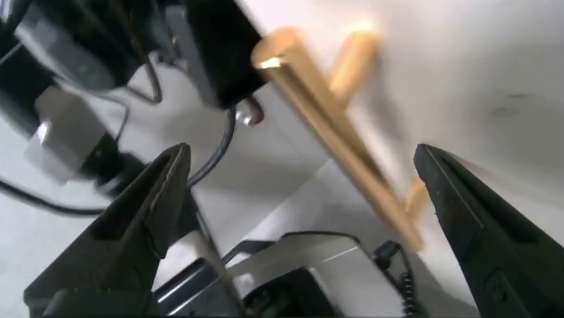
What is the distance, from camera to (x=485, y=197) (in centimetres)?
8.9

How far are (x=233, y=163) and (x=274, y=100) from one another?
19.5 centimetres

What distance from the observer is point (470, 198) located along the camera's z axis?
9.2 centimetres

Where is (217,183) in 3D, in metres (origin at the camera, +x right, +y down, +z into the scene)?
(-0.172, 0.066, 0.790)

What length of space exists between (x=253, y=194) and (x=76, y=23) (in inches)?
26.26

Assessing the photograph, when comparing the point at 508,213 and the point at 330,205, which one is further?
the point at 330,205

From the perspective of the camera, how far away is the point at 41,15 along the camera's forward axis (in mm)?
230

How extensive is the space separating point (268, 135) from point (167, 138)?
9.75 inches

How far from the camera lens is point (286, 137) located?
0.800m

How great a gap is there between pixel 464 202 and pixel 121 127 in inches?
26.09

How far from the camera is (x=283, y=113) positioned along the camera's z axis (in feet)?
2.459

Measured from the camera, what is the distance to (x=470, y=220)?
0.291 ft

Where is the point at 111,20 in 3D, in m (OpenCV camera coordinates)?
(-0.140, -0.113, 0.242)

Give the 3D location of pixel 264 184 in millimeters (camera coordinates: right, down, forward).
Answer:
(-51, 75, 860)

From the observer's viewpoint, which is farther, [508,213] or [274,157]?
[274,157]

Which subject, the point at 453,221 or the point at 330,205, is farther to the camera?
the point at 330,205

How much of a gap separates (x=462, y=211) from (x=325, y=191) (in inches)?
31.21

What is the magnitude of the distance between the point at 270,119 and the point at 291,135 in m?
0.085

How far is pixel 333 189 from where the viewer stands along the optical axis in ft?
2.832

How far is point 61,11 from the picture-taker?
0.758ft

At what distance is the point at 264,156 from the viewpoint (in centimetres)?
80.6
